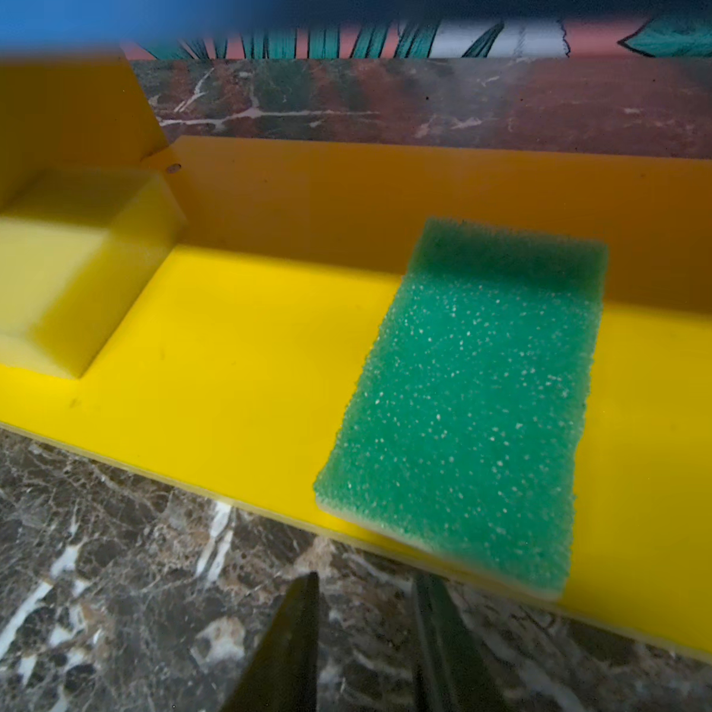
Input: From the viewpoint of someone looking back toward the camera, is the green sponge @ [469, 407] right of the pale yellow sponge @ [44, 272]?
Output: no
Input: Suppose the frame gets spun around a half turn. Would the green sponge @ [469, 407] then be to the right or left of the pale yellow sponge @ [44, 272]?
Output: left
